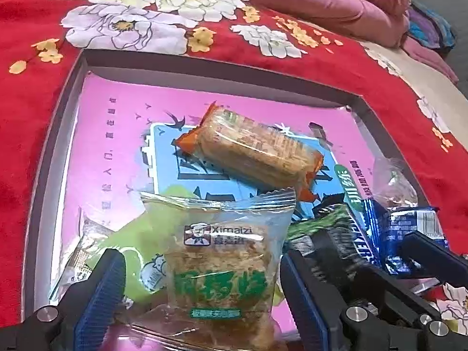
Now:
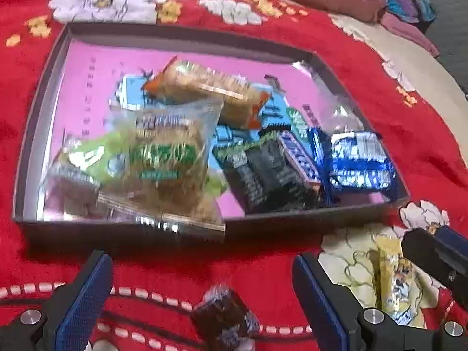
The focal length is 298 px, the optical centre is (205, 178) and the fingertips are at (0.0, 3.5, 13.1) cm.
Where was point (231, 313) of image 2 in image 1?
out of view
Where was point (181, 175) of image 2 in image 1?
[245, 311]
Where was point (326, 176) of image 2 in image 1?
[382, 261]
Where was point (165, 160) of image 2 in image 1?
[225, 293]
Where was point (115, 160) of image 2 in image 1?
[150, 268]
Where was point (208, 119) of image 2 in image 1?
[278, 228]
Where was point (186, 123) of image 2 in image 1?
[252, 239]
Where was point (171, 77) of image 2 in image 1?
[211, 132]
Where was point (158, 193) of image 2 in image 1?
[211, 325]
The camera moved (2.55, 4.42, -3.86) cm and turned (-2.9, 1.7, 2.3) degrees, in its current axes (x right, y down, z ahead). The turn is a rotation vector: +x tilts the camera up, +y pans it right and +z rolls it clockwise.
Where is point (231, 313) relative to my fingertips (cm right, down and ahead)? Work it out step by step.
Same point in image 1: out of view, so can't triangulate
Depth by eye ~ 13.9 cm
Right of the camera ~ 1.3 cm
Down from the camera ~ 6.8 cm
From the fingertips = (right, down, depth) - fingertips = (1.3, 6.8, 13.9) - (0.0, 3.5, 13.1) = (1.3, 3.3, 0.8) cm
Is that point where the fingertips would close? no
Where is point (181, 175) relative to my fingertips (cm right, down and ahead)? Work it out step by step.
Same point in image 1: (245, 311)
Lens distortion: large, but it has little effect on this depth
With the camera's turn undone = (245, 311) rotated by (2.9, -1.7, -2.3) degrees = (240, 291)
Parallax in y = 291 - 175 = 116 px
Pixels from centre = 291 - 178 = 113 px
Depth = (focal length * move down - pixels from centre * move ahead) / parallax = (298 * 4.42 - 113 * (-3.86)) / 116 = (1317.16 - (-436.18)) / 116 = 1753.34 / 116 = 15.1 cm
Right of the camera = (x - centre x) * depth / focal length = (181 - 205) * 15.1 / 298 = -1.2 cm
Down from the camera = (y - centre y) * depth / focal length = (175 - 178) * 15.1 / 298 = -0.2 cm
From the fingertips = (right, down, depth) - fingertips = (-1.2, -0.2, 15.1) - (0.0, 3.5, 13.1) = (-1.2, -3.7, 2.0) cm
Is that point where the fingertips would close? no
